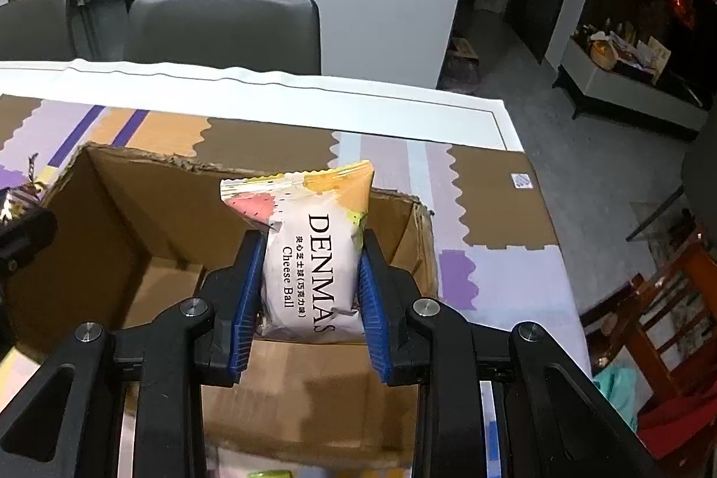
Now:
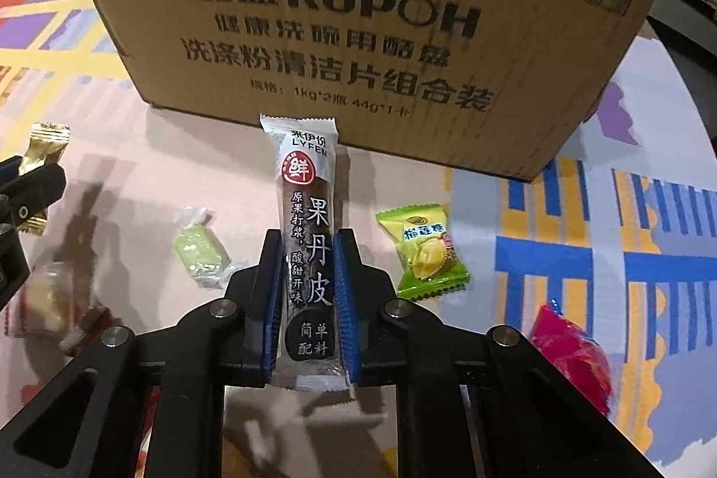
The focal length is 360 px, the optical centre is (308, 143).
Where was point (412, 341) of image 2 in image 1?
on the gripper
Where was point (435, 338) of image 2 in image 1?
on the gripper
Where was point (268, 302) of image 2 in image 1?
on the gripper
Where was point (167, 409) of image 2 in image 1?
on the gripper
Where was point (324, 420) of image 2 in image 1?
out of view
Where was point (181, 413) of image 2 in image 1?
on the gripper
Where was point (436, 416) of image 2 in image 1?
on the gripper
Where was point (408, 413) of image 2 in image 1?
on the gripper
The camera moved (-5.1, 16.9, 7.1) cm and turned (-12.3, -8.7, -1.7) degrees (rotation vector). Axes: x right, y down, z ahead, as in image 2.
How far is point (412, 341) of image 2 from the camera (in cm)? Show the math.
Same point in image 1: it moves with the camera, so can't triangulate
Depth ≈ 6.3 cm
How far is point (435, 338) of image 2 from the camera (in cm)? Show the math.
Same point in image 1: it moves with the camera, so can't triangulate
Depth ≈ 6.3 cm
